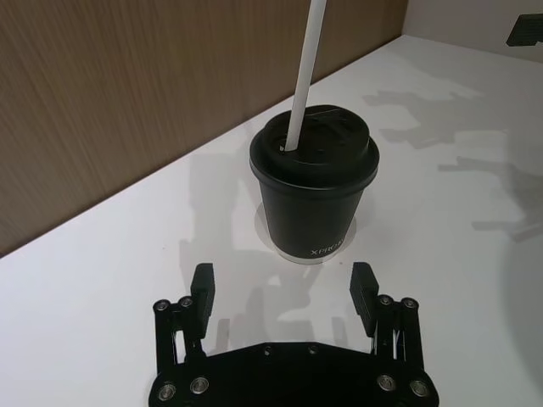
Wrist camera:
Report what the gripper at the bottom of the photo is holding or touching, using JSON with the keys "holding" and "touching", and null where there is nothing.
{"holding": null, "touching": null}
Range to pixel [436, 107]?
approx. 48.9 cm
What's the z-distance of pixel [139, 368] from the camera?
approx. 21.4 cm
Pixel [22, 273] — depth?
approx. 27.7 cm
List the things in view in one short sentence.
A black lidded cup with a white straw stands on a white surface beside a wood-grain panel, with a black gripper in front and part of a dark object at the right edge.
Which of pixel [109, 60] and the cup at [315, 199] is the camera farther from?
pixel [109, 60]
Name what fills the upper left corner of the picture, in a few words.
A brown wood-grain panel
